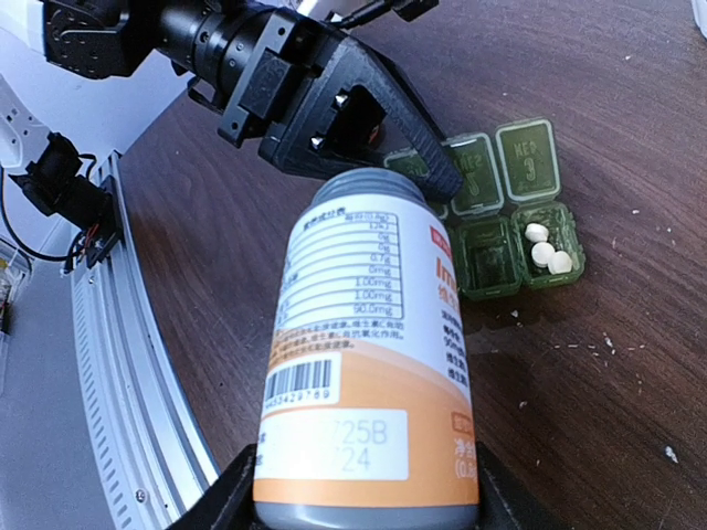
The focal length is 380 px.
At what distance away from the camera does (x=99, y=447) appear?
244 millimetres

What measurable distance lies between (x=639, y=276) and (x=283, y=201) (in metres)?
0.243

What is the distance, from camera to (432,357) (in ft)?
0.248

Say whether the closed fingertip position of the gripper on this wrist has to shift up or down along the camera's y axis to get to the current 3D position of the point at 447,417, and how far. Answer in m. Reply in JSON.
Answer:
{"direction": "up", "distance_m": 0.023}

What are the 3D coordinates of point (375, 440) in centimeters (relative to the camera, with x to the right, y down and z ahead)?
(0.3, 3.2, 6.2)

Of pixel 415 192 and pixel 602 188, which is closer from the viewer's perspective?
pixel 415 192

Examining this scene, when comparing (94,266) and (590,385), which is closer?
(590,385)

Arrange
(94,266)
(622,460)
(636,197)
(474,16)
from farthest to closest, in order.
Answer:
(94,266) → (474,16) → (636,197) → (622,460)

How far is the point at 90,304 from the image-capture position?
0.353 meters

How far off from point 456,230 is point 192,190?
28.8 cm

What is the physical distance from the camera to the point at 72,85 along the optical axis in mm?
466

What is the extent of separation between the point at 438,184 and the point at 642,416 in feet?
0.461

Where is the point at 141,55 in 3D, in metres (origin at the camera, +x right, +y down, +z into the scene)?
(-0.133, -0.127, 0.179)

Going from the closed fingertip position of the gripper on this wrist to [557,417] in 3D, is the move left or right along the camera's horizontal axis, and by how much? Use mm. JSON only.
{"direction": "right", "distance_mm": 86}

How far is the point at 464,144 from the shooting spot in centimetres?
16.1

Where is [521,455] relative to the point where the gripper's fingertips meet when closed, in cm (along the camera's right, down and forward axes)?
(7.0, 3.0, 4.7)

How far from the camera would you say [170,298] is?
11.43 inches

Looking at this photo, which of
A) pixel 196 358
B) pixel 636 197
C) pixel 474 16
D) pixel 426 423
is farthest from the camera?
pixel 474 16

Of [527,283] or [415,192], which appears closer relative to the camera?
[415,192]

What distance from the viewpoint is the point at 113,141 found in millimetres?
576

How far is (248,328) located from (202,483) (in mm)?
108

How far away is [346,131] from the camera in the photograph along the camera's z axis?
171mm

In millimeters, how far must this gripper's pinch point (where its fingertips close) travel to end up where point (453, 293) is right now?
52

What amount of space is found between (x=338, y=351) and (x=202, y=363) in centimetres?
20.5

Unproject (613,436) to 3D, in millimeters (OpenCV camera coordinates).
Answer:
(110, 76, 124)

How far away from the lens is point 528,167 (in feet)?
0.522

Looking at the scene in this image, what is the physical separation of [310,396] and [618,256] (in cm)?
16.9
